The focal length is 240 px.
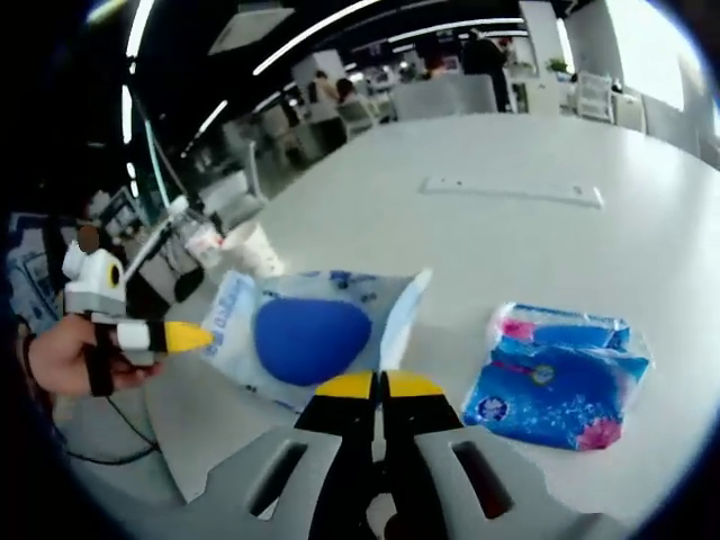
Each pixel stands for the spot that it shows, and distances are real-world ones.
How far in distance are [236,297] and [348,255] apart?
151 mm

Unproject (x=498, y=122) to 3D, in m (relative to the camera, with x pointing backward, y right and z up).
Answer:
(-0.548, 0.383, 0.425)

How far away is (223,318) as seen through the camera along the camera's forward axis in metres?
0.19

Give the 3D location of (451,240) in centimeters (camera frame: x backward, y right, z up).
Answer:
(-26.4, 9.3, 2.8)

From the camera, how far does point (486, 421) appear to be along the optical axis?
0.12 metres

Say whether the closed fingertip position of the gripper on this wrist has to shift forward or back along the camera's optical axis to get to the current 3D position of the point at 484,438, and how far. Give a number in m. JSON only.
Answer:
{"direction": "back", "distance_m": 0.079}

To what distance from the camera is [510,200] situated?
27.8 cm

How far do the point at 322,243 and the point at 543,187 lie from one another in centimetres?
34.9

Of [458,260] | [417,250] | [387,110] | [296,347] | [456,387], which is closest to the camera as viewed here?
[456,387]

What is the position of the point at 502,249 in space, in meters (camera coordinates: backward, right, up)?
(-0.227, 0.140, 0.016)

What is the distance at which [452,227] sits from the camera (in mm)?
279

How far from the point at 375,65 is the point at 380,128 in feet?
9.55

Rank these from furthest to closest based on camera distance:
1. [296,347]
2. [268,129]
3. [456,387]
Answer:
[268,129], [296,347], [456,387]

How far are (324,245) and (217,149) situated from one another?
470.8cm

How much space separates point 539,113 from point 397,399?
3.10m

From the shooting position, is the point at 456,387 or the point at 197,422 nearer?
the point at 456,387

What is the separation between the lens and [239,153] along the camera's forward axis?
12.001ft

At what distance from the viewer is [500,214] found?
267mm

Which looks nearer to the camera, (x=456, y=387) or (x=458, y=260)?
(x=456, y=387)

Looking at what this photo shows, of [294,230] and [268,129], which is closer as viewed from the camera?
[294,230]

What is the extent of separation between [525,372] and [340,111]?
3016 mm

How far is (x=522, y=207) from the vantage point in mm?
260

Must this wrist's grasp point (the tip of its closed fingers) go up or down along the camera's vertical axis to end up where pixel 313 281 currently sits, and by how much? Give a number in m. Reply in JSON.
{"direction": "up", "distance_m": 0.039}

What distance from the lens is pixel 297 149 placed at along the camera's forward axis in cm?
366.0

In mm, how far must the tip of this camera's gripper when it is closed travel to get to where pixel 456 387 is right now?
66

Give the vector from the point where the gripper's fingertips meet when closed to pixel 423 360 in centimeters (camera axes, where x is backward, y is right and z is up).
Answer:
(-4.8, 3.1, -2.1)

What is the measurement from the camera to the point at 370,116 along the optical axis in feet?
7.81
